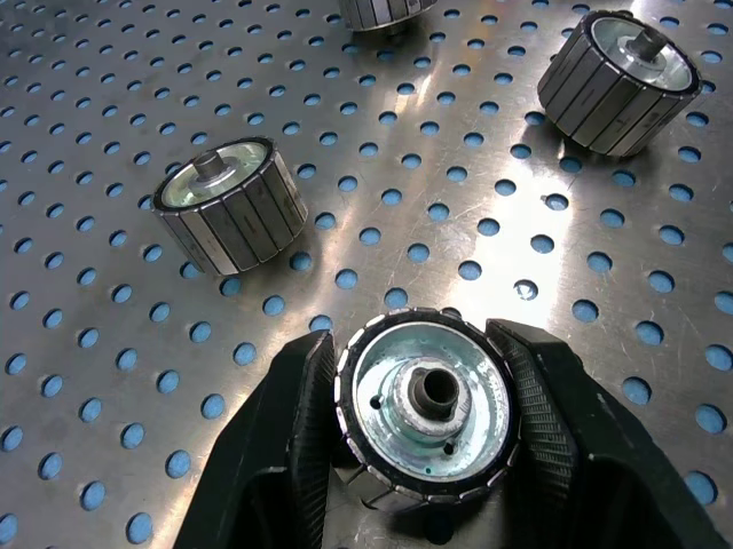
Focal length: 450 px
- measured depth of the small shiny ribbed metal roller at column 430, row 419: 79 mm
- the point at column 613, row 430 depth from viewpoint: 68 mm
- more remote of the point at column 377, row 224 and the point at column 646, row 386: the point at column 377, row 224
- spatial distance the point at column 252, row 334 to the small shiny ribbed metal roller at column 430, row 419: 62 mm
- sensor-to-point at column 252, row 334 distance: 123 mm
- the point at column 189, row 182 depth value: 121 mm
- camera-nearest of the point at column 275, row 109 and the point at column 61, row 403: the point at column 61, row 403
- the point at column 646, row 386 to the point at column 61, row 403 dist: 149 mm
